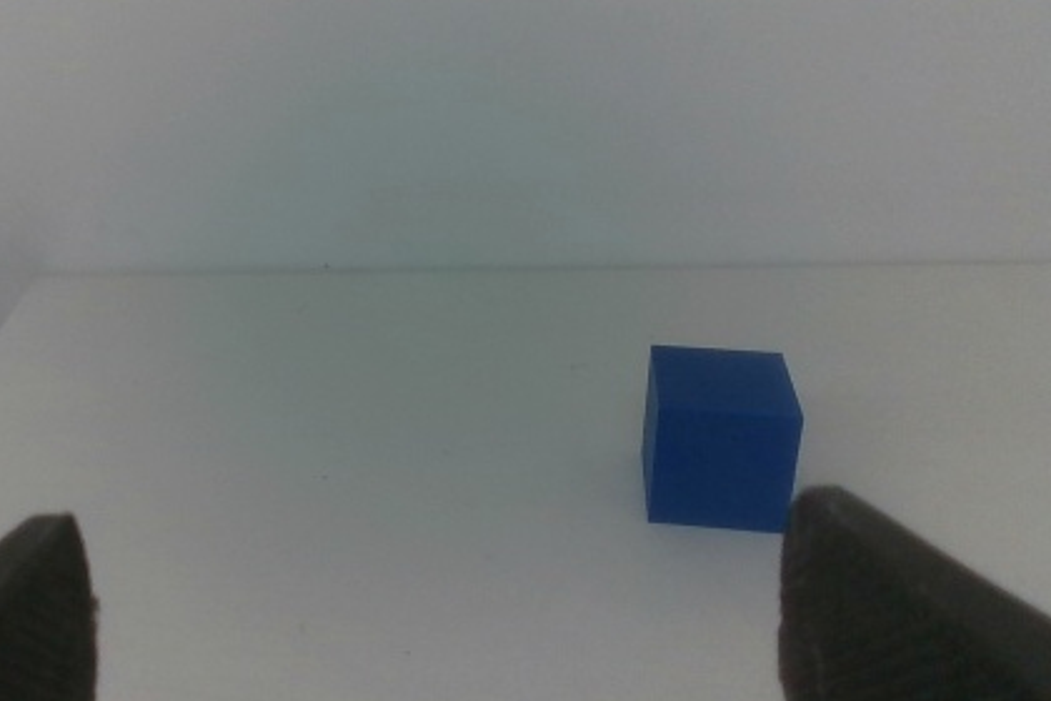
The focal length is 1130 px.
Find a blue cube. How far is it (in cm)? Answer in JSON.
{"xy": [721, 436], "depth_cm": 40.9}
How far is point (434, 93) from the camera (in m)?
0.605
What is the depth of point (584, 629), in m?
0.382
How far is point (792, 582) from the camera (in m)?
0.116
